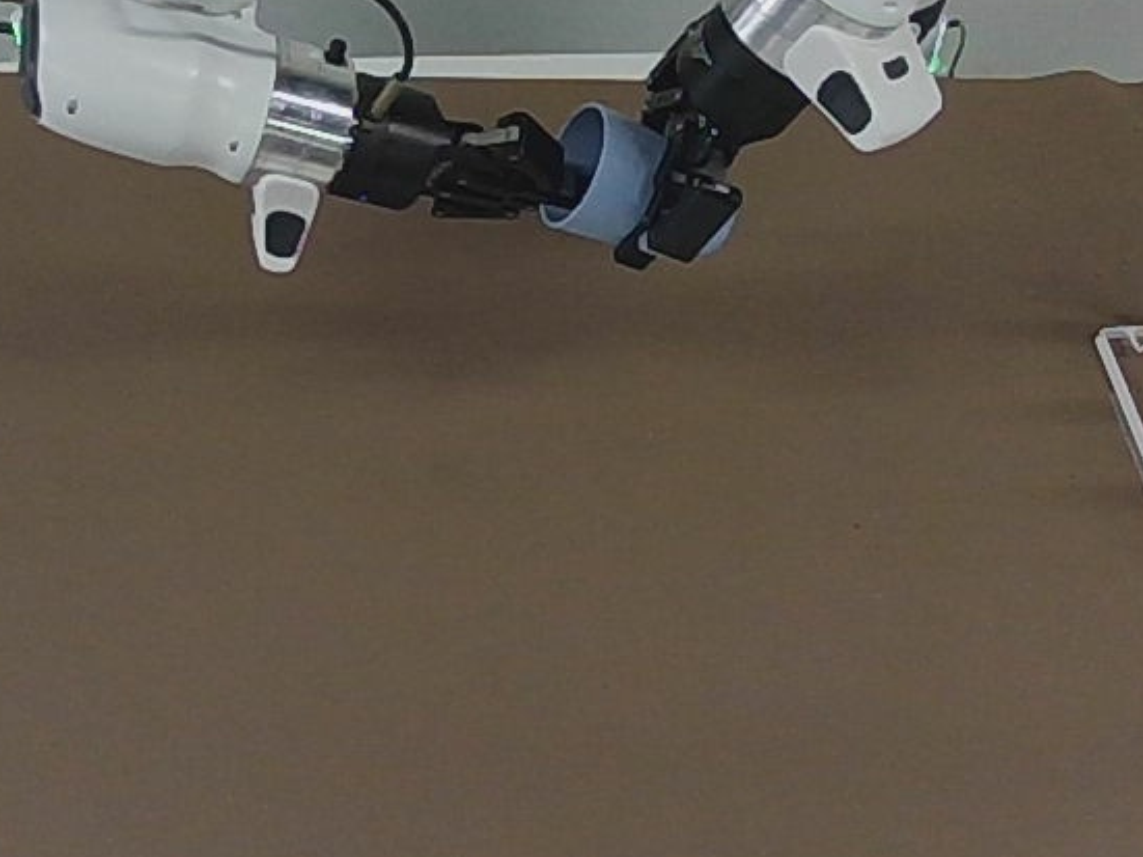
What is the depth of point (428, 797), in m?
0.847
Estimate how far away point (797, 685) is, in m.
0.898
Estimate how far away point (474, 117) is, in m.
1.211
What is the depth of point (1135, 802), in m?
0.849
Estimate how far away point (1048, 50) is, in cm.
210.3
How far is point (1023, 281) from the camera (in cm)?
110.3
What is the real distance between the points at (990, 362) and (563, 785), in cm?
49.9
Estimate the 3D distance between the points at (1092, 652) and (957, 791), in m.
0.149
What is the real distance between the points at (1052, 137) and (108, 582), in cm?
93.2
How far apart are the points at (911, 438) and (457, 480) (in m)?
0.363
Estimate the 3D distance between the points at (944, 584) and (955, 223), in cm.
35.2
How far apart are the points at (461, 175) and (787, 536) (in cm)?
40.3
